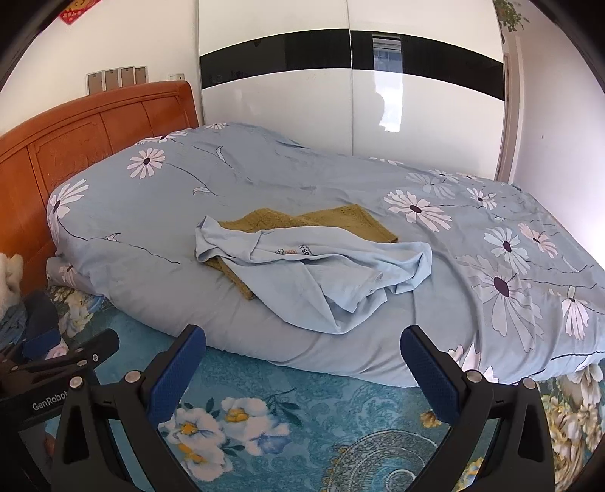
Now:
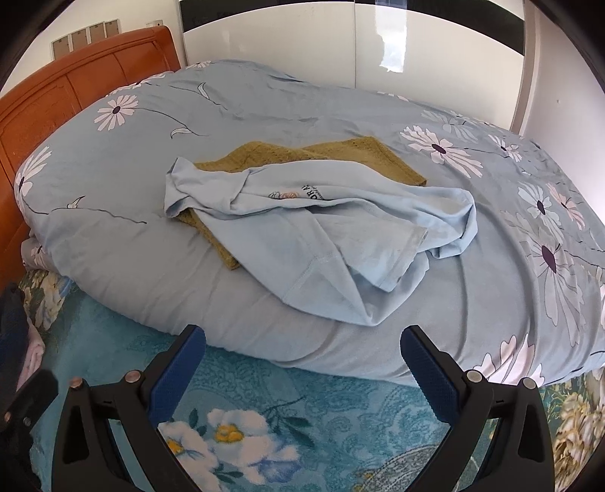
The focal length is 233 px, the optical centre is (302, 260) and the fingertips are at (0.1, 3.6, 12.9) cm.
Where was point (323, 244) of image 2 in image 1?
[310, 283]
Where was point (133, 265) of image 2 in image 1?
[171, 293]
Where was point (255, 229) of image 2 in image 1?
[266, 273]
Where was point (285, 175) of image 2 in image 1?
[287, 236]
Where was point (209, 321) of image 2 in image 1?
[230, 334]
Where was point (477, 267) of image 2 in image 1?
[428, 299]
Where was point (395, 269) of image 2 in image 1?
[355, 297]
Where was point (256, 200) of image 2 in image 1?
[267, 254]
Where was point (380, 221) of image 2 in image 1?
[348, 268]
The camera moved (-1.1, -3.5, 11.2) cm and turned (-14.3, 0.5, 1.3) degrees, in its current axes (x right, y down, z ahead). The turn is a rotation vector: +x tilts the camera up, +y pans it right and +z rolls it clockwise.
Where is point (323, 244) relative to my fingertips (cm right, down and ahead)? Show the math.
Same point in image 1: (310, 283)
Lens distortion: small
Without the rotation = (310, 283) rotated by (14.3, -0.5, -1.3) degrees = (308, 224)
Disparity in y = 224 - 244 = -20 px
Pixels from centre = 224 - 260 = -36 px
Depth = (focal length * move down - pixels from centre * move ahead) / disparity = (233 * (-3.5) - (-36) * 11.2) / (-20) = (-815.5 - (-403.2)) / (-20) = -412.3 / (-20) = 20.6 cm
Right of the camera = (x - centre x) * depth / focal length = (323 - 302) * 20.6 / 233 = 1.9 cm
Down from the camera = (y - centre y) * depth / focal length = (244 - 260) * 20.6 / 233 = -1.4 cm
From the fingertips = (right, down, depth) - fingertips = (1.9, -1.4, 20.6) - (0.1, 3.6, 12.9) = (1.8, -5.0, 7.7) cm
Would the fingertips close on that exact spot? no
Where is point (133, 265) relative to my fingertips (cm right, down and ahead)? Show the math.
Same point in image 1: (171, 293)
Lens distortion: too large to triangulate
Estimated depth ≈ 24.4 cm
Right of the camera ≈ -21.8 cm
Down from the camera ≈ 0.7 cm
From the fingertips = (right, down, depth) - fingertips = (-21.8, 0.7, 24.4) - (0.1, 3.6, 12.9) = (-21.9, -2.9, 11.5) cm
Would the fingertips close on that exact spot? no
